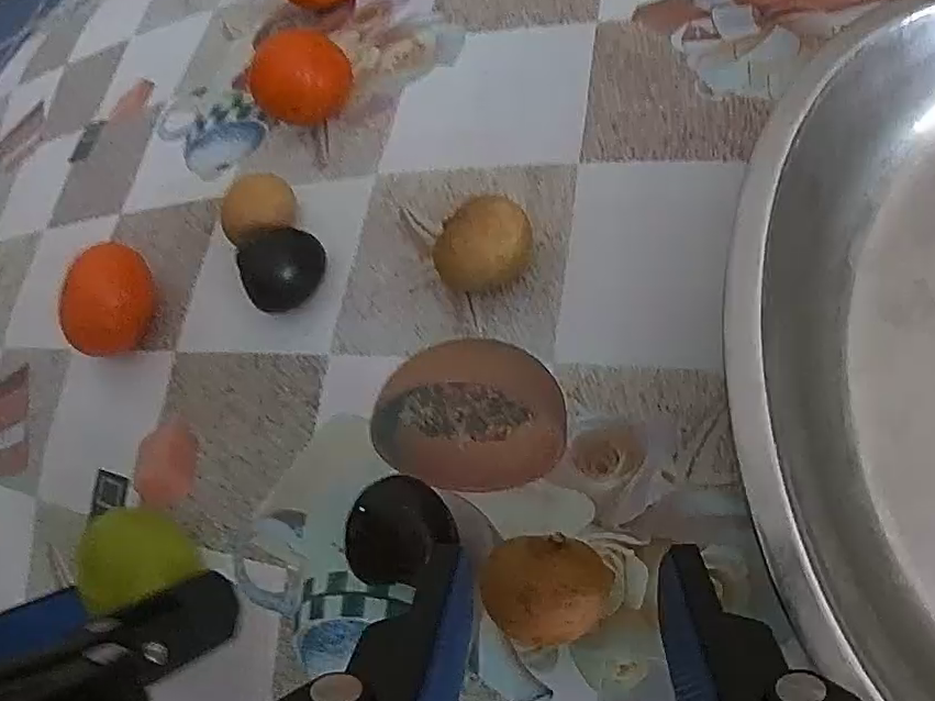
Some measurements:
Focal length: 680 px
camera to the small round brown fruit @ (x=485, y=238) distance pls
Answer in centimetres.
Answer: approximately 16.5 centimetres
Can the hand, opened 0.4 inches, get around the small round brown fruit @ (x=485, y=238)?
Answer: no
